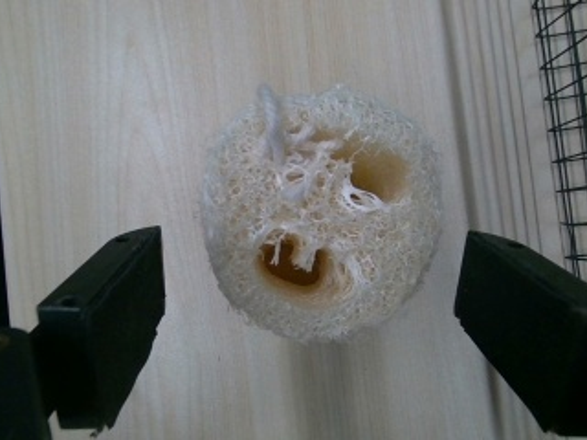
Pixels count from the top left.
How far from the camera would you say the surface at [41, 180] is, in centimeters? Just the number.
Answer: 17.6
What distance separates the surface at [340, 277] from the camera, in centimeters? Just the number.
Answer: 9.5
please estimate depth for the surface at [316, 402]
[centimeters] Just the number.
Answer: 17.1
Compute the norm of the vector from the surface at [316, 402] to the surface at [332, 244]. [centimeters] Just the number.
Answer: 10.7
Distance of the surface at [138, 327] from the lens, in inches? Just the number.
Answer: 3.2
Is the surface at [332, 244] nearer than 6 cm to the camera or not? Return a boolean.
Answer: False
